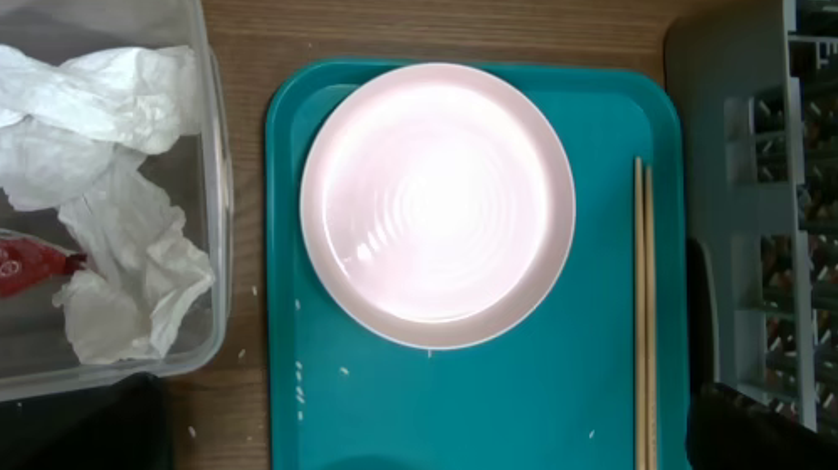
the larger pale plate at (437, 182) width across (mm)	187
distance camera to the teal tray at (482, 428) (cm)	38
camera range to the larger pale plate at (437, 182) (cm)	38
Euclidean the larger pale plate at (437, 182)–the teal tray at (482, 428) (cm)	18
